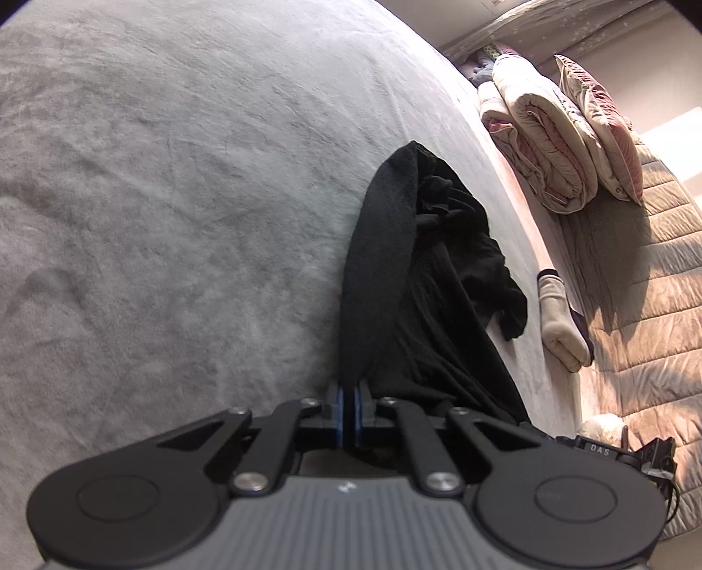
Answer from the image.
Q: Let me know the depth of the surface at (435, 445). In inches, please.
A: 2.9 inches
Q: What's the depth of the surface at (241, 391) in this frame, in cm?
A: 17.5 centimeters
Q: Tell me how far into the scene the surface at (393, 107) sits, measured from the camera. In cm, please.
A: 43.6 centimeters
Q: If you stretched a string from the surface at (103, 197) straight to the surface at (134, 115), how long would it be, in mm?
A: 81 millimeters
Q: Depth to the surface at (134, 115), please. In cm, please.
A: 17.4 centimeters
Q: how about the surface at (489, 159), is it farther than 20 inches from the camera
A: Yep
